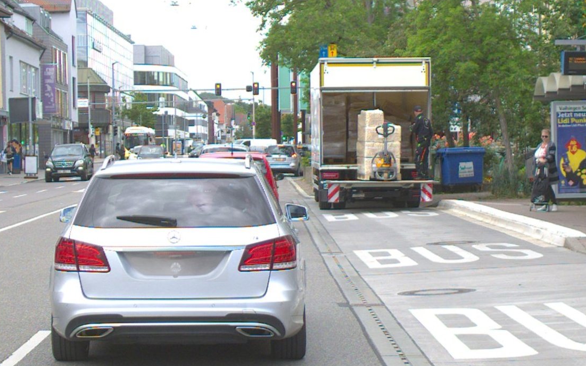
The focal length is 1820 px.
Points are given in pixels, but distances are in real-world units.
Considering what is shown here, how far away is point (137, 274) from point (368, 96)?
36.1 metres

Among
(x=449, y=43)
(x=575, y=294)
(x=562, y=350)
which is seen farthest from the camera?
(x=449, y=43)

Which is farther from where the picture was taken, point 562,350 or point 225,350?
point 562,350

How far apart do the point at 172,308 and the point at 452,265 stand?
1119 centimetres

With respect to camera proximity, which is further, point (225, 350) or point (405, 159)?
point (405, 159)

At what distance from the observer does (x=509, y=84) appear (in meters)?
46.7

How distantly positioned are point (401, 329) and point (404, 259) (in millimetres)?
8825

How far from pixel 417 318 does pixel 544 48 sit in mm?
31254

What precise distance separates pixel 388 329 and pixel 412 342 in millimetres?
824

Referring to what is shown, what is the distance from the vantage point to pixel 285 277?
39.4ft

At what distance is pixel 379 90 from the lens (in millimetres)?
47777

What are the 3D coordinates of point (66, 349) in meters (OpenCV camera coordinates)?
(-1.57, 1.15, 12.65)

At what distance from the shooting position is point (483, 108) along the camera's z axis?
5455cm

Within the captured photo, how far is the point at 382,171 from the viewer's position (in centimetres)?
4030

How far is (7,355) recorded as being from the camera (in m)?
13.5

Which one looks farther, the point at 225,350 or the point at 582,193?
the point at 582,193

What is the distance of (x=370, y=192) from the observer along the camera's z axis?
137ft

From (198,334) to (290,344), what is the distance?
2.14 ft

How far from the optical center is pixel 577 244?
2570 centimetres

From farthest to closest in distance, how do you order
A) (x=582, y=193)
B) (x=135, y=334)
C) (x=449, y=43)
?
(x=449, y=43)
(x=582, y=193)
(x=135, y=334)

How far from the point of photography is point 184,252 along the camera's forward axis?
11.9m

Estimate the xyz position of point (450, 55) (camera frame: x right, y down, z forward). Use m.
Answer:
(4.08, -3.30, 47.77)

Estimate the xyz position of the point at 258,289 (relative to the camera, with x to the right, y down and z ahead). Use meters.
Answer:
(-0.22, 0.69, 11.93)
